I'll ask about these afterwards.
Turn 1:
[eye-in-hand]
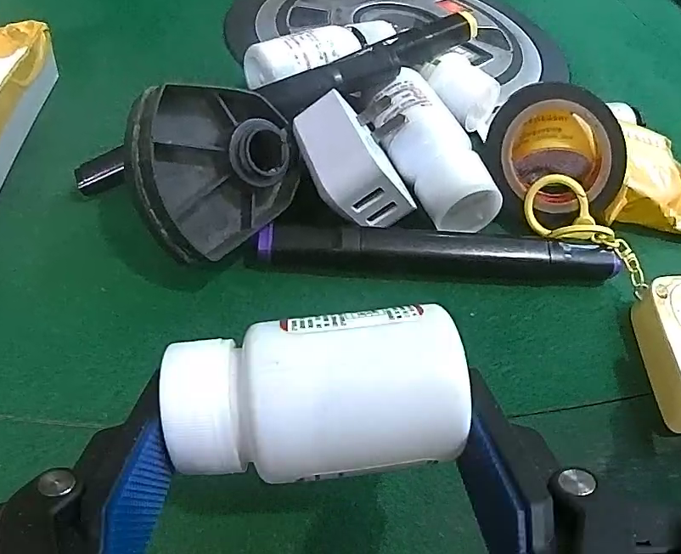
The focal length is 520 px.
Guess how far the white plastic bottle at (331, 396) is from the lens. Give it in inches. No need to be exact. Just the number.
4

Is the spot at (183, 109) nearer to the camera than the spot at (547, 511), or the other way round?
spot at (547, 511)

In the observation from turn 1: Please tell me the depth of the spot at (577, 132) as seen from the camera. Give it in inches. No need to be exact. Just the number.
7

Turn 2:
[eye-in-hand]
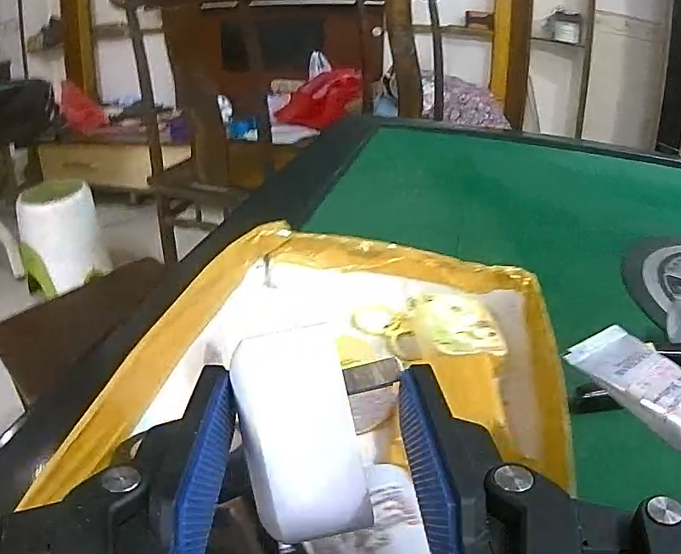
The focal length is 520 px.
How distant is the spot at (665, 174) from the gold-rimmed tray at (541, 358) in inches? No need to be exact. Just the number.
20

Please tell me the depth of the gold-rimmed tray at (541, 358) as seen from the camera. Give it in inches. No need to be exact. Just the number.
9

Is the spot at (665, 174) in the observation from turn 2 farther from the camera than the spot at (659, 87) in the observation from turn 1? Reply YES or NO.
YES

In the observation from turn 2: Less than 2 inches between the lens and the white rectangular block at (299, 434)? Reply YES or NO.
NO

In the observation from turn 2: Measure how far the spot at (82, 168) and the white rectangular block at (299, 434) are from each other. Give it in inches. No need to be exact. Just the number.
90

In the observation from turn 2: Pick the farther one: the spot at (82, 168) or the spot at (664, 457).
spot at (82, 168)

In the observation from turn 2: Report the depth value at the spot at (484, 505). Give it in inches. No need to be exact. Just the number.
3

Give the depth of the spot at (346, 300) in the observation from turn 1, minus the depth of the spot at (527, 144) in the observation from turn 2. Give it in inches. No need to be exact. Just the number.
-19

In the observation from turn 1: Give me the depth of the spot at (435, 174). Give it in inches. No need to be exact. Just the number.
7

